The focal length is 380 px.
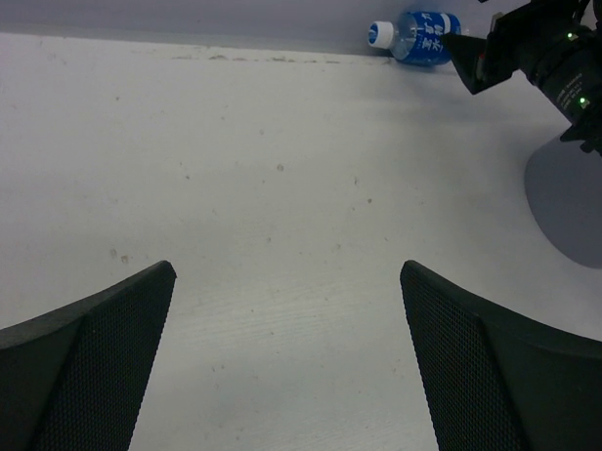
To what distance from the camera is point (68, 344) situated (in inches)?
3.43

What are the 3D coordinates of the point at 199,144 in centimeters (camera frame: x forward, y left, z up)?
(39.5, 10.5, 8.4)

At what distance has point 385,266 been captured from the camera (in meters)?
0.414

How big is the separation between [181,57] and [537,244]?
0.497 meters

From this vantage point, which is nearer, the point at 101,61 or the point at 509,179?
the point at 101,61

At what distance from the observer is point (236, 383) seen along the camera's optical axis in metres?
0.332

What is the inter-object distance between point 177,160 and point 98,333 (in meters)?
0.307

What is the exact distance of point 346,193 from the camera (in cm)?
43.0

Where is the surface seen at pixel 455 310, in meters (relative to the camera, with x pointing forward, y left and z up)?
(0.096, -0.039, -0.022)

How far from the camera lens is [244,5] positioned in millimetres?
436

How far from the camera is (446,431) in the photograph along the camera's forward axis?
104mm

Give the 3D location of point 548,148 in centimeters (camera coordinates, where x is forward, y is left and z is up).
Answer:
(47.6, -31.4, 9.7)

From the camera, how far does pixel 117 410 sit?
0.109m

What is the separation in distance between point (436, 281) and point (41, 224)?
339 mm

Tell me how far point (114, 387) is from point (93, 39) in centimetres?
41.5

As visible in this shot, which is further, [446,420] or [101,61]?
[101,61]

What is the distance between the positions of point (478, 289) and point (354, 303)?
16.1 centimetres

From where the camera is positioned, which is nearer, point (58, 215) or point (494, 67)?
point (58, 215)

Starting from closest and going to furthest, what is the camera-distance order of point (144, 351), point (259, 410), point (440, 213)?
point (144, 351)
point (259, 410)
point (440, 213)

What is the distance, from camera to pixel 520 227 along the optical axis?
0.492 meters

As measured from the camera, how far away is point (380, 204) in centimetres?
43.9

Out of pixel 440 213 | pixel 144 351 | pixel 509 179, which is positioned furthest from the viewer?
pixel 509 179

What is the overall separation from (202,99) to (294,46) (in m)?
0.150
